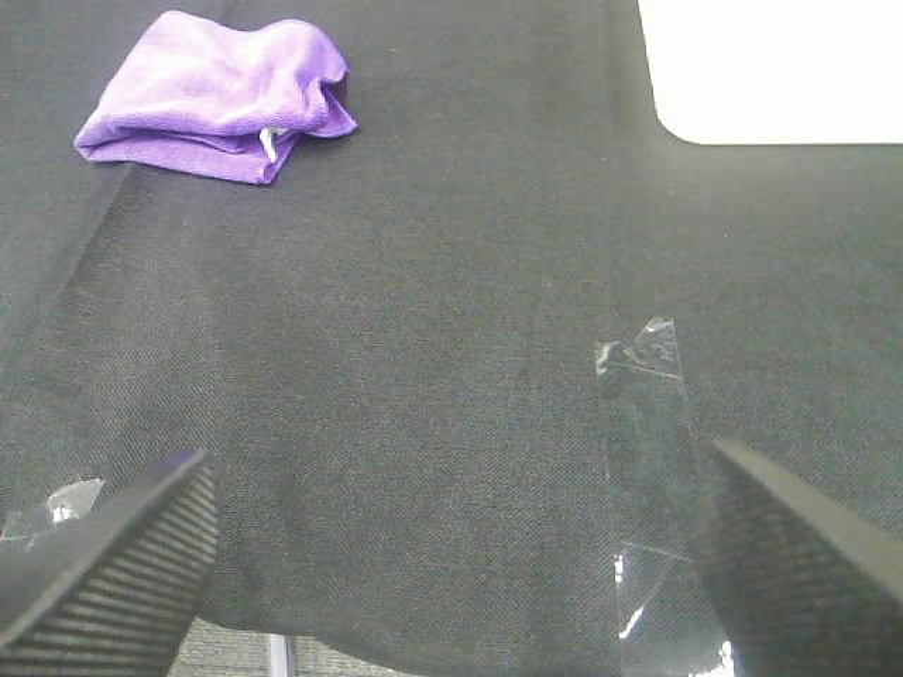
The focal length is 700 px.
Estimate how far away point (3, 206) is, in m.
0.453
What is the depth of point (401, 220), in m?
0.425
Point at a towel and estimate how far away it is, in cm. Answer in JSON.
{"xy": [208, 99], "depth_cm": 45.3}
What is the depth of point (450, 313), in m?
0.385
